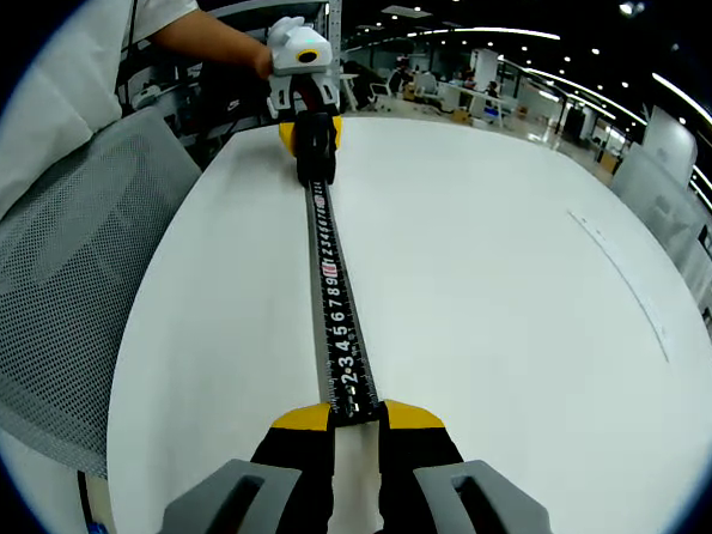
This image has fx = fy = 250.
[request] From the camera, how far is the point at (x=194, y=437)? Answer in a sentence.
[reply] The camera is 101 mm from the point at (x=194, y=437).
[request] distance the point at (x=194, y=437) and the point at (x=445, y=195)
Tell me briefly.
[reply] approx 327 mm
[request] What's the z-distance of the point at (x=418, y=237) from the camera? Tell me briefly.
[reply] Approximately 223 mm.
[request] If I drew a straight line from the point at (x=283, y=399) to the point at (x=468, y=105), how long would it be? Answer in a sentence.
[reply] I get 4975 mm.
[request] how far away is the point at (x=227, y=206) from the camera in this shot
Answer in a sentence.
[reply] It's 258 mm away.
[request] The point at (x=468, y=105) is how far from the camera? Answer in a sentence.
[reply] I'd estimate 3549 mm.
